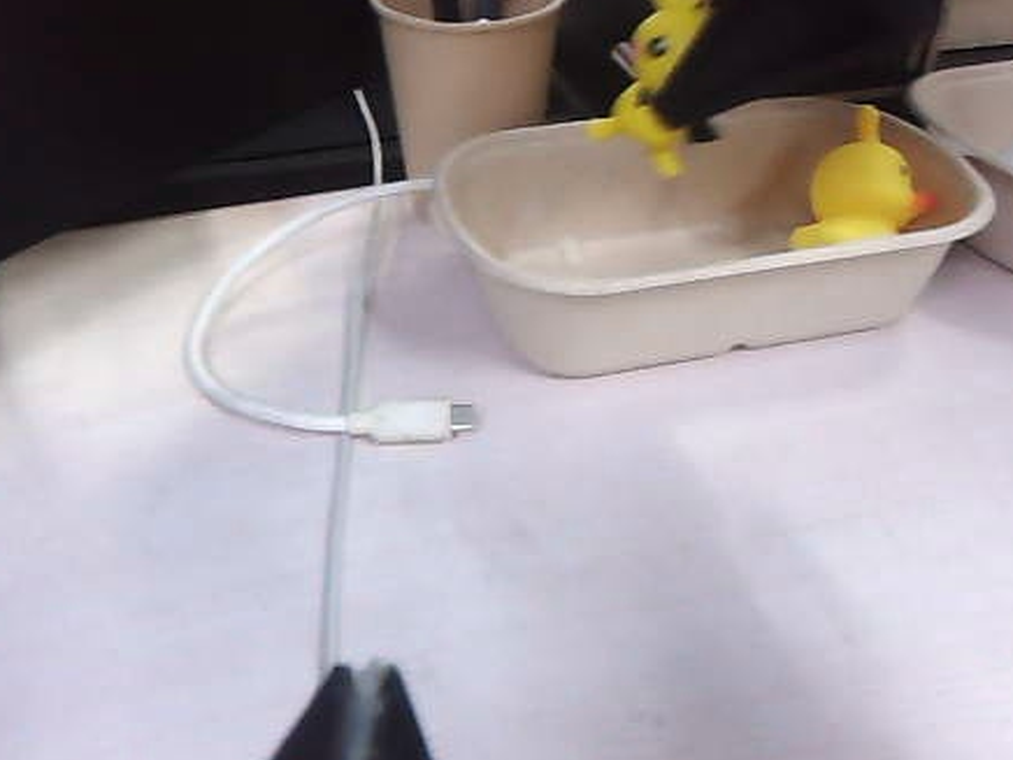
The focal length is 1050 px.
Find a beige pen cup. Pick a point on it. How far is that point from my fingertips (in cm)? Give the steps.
Where the fingertips would meet: pixel (369, 702), depth ≈ 9.5 cm
Beige pen cup: pixel (465, 77), depth ≈ 39.1 cm
Forward = object depth - fingertip depth = 39.1 - 9.5 = 29.6 cm
Right of the fingertips ≈ 0.7 cm
Down from the fingertips ≈ -11.3 cm
Straight-line distance = √(forward² + right² + down²) = √(29.6² + 0.7² + (-11.3)²) = 31.7 cm
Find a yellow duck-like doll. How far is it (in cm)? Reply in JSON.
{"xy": [863, 196], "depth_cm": 37.0}
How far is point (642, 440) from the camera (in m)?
0.325
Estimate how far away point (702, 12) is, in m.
0.306
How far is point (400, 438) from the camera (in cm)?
32.2
